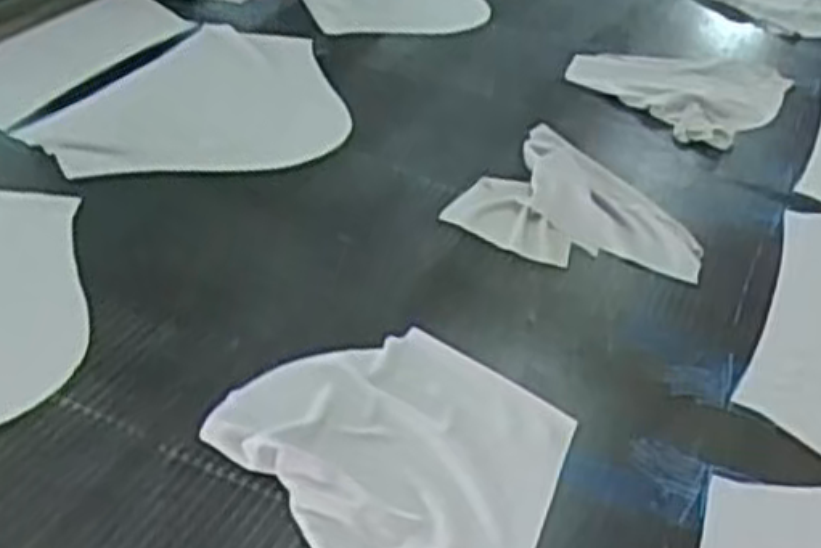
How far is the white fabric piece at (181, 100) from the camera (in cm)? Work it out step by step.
Opposite edges: (11, 133), (351, 120)
Real span ≈ 38.6 cm
Span in pixels = √((351 - 11)² + (133 - 120)²) = 340 px
Focal length ≈ 1120 px
Depth = focal length × real span / span in pixels = 1120 × 38.6 / 340 = 127.2 cm
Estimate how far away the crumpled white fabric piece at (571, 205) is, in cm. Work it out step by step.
Opposite edges: (479, 178), (697, 283)
Real span ≈ 25.9 cm
Span in pixels = √((697 - 479)² + (283 - 178)²) = 242 px
Depth = focal length × real span / span in pixels = 1120 × 25.9 / 242 = 119.9 cm
